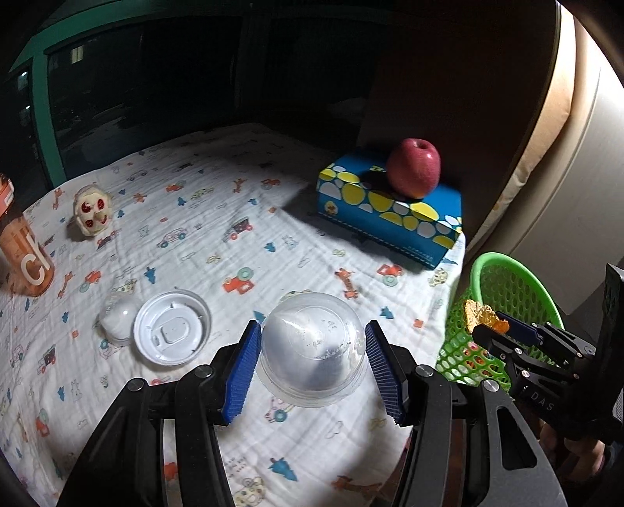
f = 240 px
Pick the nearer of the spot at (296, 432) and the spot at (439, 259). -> the spot at (296, 432)
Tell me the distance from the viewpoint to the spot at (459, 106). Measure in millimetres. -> around 283mm
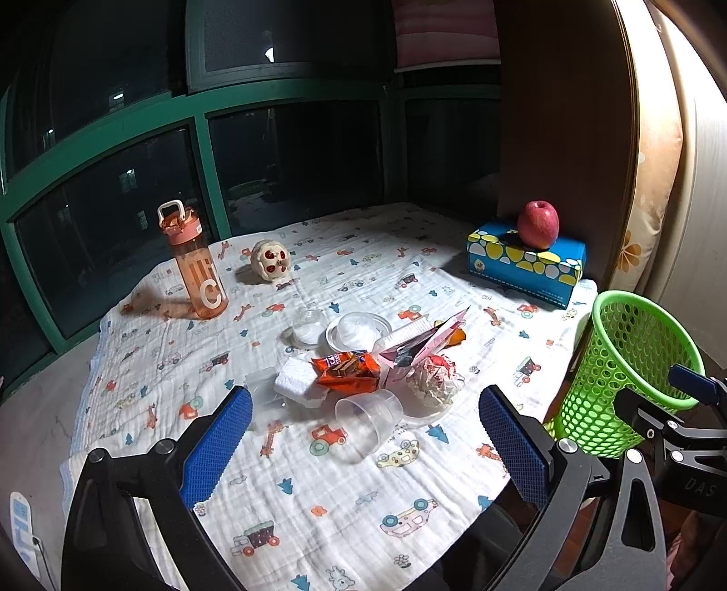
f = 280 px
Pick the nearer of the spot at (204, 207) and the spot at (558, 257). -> the spot at (558, 257)
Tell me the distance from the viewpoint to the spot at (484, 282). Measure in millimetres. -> around 504mm
